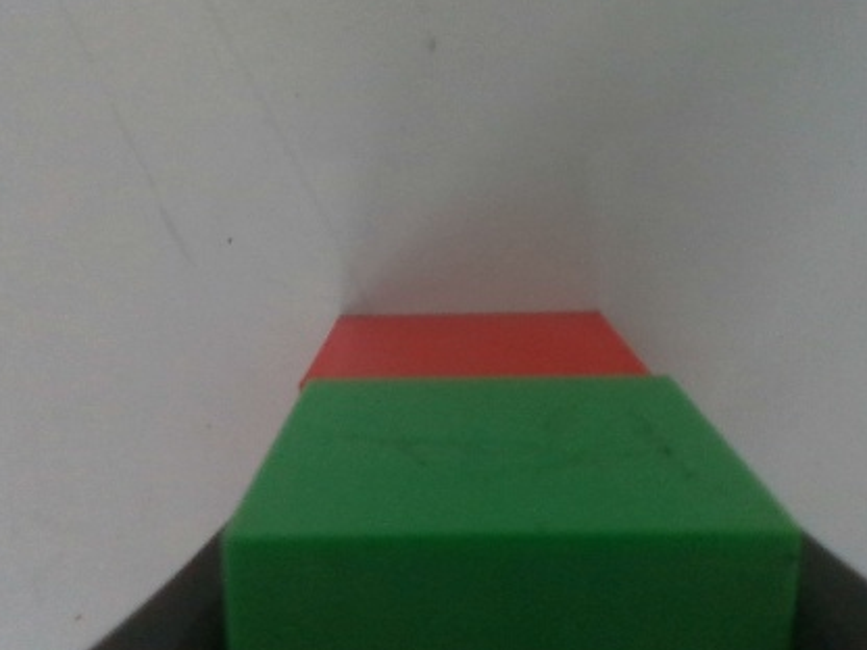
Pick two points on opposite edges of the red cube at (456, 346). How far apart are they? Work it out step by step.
Physical span ≈ 5.4 cm
Opposite edges: (320, 352), (624, 340)
Apparent span = √((624 − 320)² + (352 − 340)²) = 304 px
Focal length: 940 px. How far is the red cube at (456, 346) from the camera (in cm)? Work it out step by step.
Depth = focal length × physical span / apparent span = 940 × 5.4 / 304 = 16.7 cm
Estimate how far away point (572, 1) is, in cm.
16.4
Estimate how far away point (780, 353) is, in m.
0.177
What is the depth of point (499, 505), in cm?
9.8
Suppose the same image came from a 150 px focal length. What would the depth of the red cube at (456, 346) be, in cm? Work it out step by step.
Depth = focal length × physical span / apparent span = 150 × 5.4 / 304 = 2.7 cm
